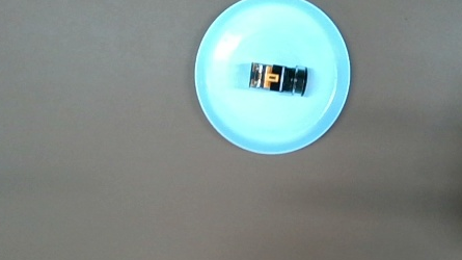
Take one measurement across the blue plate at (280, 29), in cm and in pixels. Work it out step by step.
Real span ≈ 18.4 cm
Edges: (195, 73), (349, 73)
Apparent span = 349 − 195 = 154 px
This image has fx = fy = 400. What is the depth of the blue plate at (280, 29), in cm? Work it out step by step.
Distance = focal length × real span / apparent span = 400 × 18.4 / 154 = 47.8 cm
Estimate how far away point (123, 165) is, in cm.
53.5
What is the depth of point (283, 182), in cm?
53.5
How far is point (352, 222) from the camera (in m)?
0.547
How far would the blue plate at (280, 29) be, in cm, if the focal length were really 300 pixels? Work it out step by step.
Distance = focal length × real span / apparent span = 300 × 18.4 / 154 = 35.8 cm
